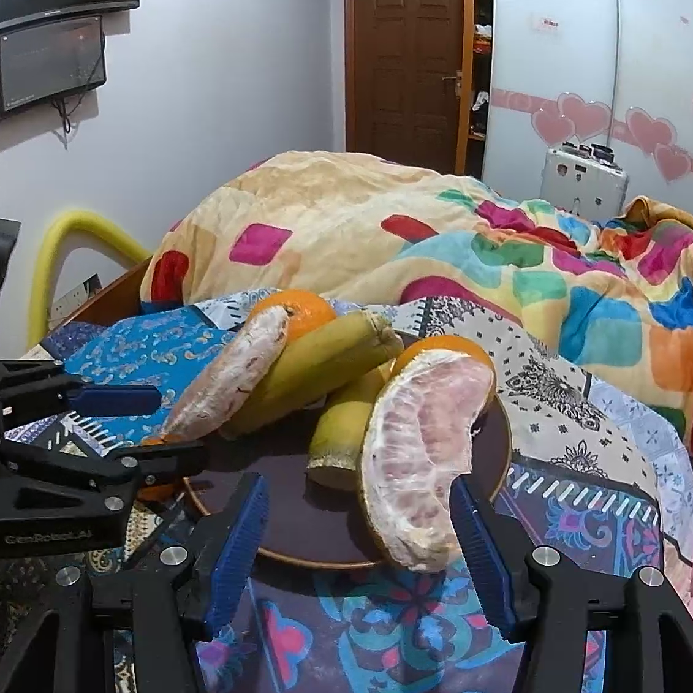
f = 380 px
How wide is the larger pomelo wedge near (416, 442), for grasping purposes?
about 4.8 cm
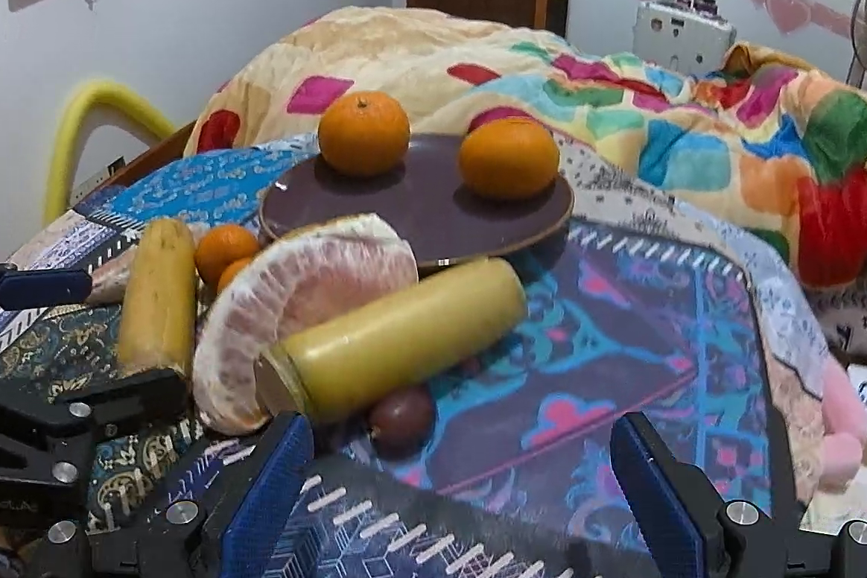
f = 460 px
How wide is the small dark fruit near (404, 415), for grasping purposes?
about 2.5 cm
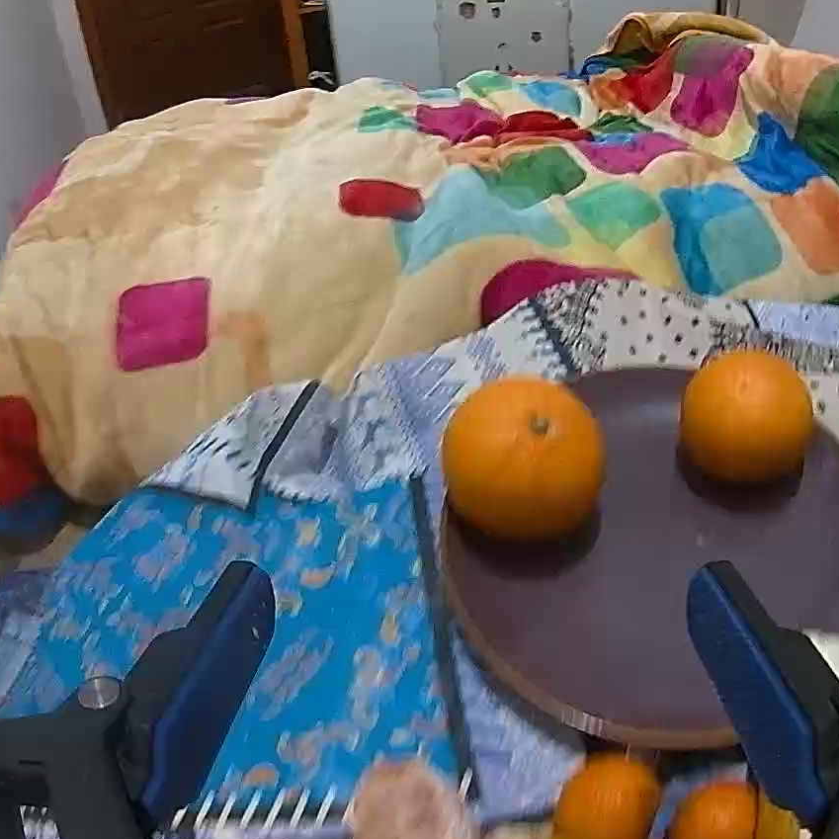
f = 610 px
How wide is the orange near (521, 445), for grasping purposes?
about 6.4 cm
